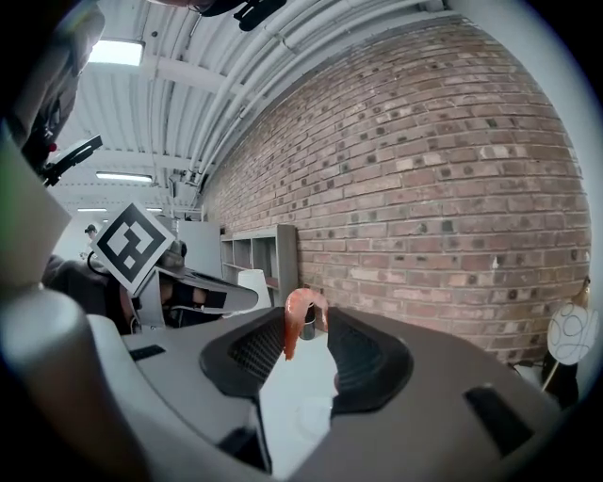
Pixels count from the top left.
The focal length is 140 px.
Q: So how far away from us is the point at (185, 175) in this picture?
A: Somewhere near 243.2 cm.
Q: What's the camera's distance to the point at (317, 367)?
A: Estimated at 43.6 cm.
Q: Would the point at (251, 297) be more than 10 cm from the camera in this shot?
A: yes
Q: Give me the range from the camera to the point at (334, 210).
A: 62.6 cm or so.
